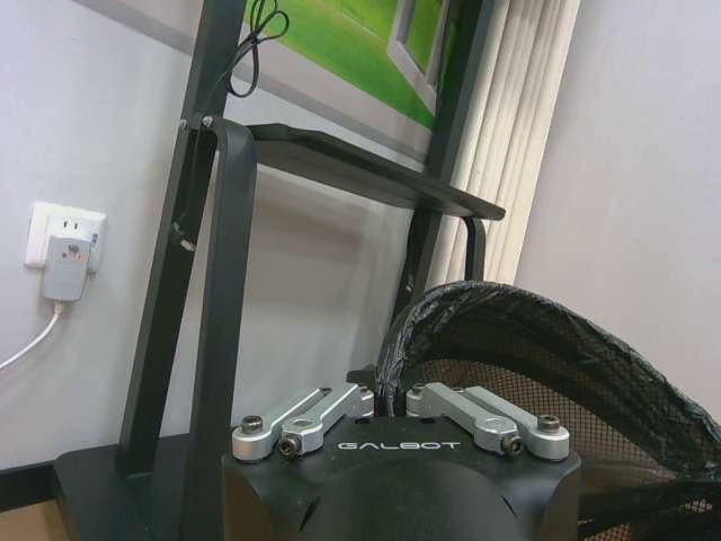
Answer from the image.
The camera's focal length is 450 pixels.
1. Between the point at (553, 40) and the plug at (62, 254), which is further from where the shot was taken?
the point at (553, 40)
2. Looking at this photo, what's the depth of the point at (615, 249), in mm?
1129 millimeters
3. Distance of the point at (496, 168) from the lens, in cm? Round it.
107 centimeters
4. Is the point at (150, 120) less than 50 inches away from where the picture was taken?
yes
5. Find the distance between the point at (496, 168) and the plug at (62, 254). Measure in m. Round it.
0.90 meters
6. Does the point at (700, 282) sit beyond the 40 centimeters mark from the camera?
yes
